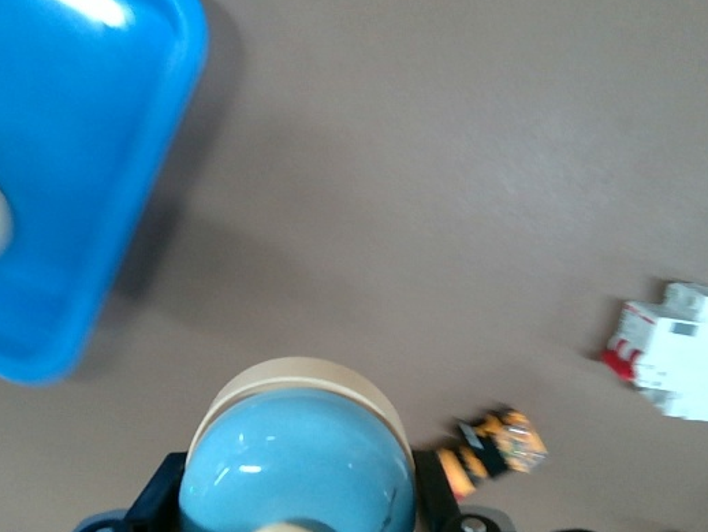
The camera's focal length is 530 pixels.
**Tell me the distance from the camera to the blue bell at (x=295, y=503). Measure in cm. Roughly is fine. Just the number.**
11

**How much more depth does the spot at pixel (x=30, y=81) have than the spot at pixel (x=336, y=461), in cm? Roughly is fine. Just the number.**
19

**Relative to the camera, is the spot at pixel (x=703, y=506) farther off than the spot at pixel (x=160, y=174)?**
yes

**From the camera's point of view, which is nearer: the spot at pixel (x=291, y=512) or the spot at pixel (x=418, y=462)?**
spot at pixel (x=291, y=512)

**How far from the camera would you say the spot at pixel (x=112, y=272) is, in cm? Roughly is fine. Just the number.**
31

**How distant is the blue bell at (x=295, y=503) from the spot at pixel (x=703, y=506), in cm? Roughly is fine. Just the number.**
39

